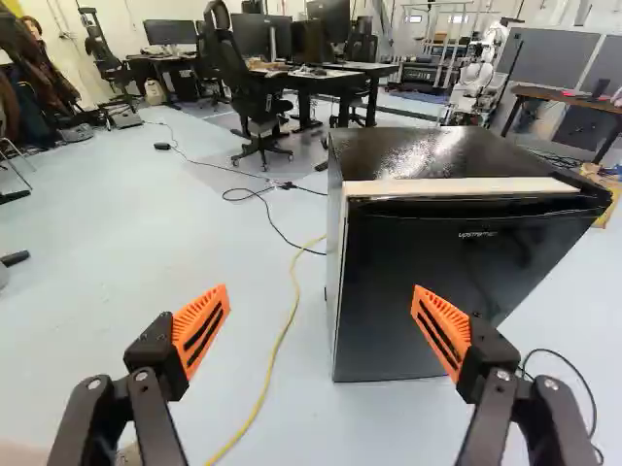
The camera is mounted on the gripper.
**Question:** Tell me the distance from the viewpoint to the surface at (585,246).
A: 0.3 metres
B: 1.5 metres
C: 3.1 metres
D: 0.7 metres
**Answer:** B

**Question:** What's the distance to the surface at (172,26) from the camera position?
A: 3.3 metres
B: 6.6 metres
**Answer:** A

**Question:** If you measured straight from the surface at (66,330) to the surface at (172,26) with a ruler, what would you get?
A: 0.4 metres
B: 4.4 metres
C: 0.9 metres
D: 2.0 metres
**Answer:** B

**Question:** From this vantage point, how far off is the surface at (66,330)?
A: 1.0 metres
B: 0.7 metres
C: 1.5 metres
**Answer:** A

**Question:** How far apart, point to point, are the surface at (585,246) and the surface at (225,312)?
A: 1.2 metres
B: 2.3 metres
C: 0.6 metres
**Answer:** B

**Question:** Depth estimate for the surface at (480,88), please.
A: 3.8 metres
B: 2.5 metres
**Answer:** B

**Question:** Determine whether the surface at (74,308) is positioned farther from the camera than the surface at (499,96).
A: Yes
B: No
**Answer:** B

**Question:** Please verify whether the lens is less than 0.4 metres from the surface at (225,312).
A: Yes
B: No
**Answer:** A

